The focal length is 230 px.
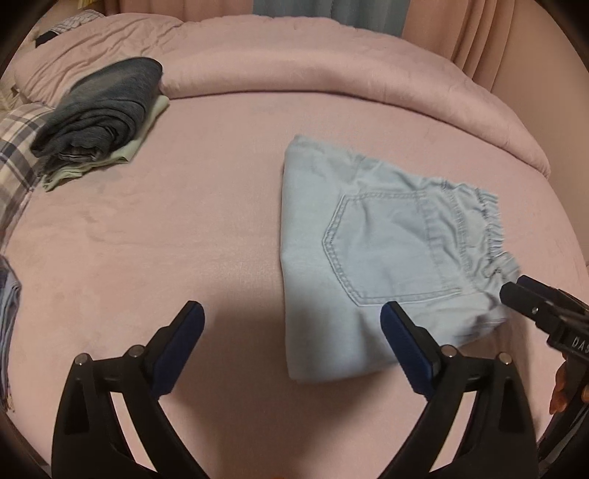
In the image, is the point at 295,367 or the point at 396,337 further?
the point at 295,367

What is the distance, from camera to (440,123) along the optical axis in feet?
1.201

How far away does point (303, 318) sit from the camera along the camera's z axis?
157 millimetres

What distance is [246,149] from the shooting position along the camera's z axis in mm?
261

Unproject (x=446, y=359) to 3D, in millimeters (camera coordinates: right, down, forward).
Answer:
(58, 45, 65)

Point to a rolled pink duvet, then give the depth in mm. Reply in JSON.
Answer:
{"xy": [331, 62], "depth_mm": 303}

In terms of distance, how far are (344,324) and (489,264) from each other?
0.560 feet

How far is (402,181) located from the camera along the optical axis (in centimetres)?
21.9

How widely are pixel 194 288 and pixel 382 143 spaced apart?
30.3 cm

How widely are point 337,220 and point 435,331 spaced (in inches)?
4.99

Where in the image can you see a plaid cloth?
(18, 147)

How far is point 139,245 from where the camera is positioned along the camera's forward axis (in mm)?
186

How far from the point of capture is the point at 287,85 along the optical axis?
1.070 feet

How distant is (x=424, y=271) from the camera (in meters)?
0.179

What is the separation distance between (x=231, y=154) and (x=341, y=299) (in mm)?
208

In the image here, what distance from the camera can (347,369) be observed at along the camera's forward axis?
136mm

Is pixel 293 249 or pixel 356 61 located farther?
pixel 356 61

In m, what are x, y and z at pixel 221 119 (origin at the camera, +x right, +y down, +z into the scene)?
(-0.112, -0.183, 0.290)

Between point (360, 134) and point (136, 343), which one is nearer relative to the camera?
point (136, 343)
